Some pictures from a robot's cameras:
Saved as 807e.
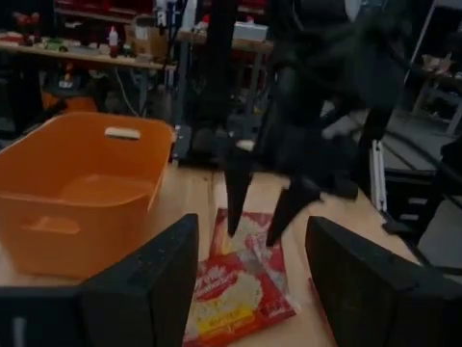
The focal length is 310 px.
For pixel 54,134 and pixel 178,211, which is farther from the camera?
pixel 178,211
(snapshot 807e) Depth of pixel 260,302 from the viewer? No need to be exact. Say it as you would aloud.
thirty-five centimetres
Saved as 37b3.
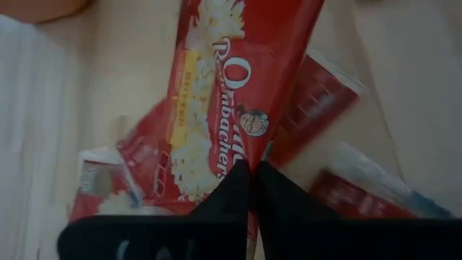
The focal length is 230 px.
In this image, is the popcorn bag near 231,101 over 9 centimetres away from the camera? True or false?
true
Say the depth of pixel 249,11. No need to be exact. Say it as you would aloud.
eleven centimetres
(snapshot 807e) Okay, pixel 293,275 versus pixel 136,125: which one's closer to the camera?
pixel 293,275
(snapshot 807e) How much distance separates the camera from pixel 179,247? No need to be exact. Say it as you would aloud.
eight centimetres
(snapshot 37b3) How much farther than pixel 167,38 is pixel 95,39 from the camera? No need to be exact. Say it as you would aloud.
four centimetres
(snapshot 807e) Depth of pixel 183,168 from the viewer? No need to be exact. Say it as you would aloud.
sixty-six centimetres
